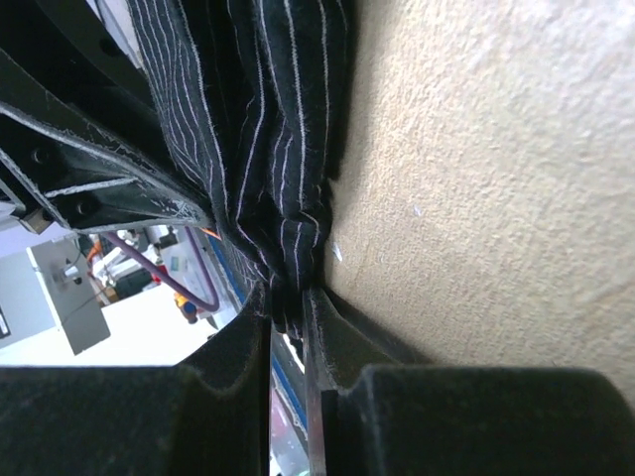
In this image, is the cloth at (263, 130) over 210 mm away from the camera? No
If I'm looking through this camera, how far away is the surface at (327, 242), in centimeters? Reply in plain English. The estimated depth of the surface at (327, 242) from the camera is 12.2 cm.
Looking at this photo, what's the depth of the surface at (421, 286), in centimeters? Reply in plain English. Looking through the camera, the surface at (421, 286) is about 8.4 cm away.
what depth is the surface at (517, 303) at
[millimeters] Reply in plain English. The surface at (517, 303) is at a depth of 62 mm.
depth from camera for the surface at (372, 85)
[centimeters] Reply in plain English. The surface at (372, 85) appears at a camera distance of 7.3 cm.
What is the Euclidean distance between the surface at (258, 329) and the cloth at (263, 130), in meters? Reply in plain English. Measured in 3D, the distance from the surface at (258, 329) to the cloth at (263, 130) is 0.048 m.
